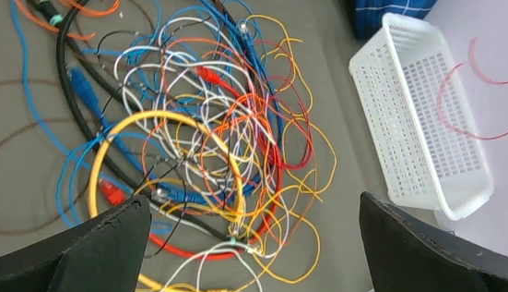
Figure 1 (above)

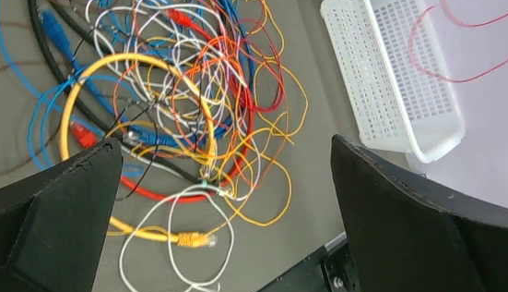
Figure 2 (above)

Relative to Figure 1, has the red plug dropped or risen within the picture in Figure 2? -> Risen
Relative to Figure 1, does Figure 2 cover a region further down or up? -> Down
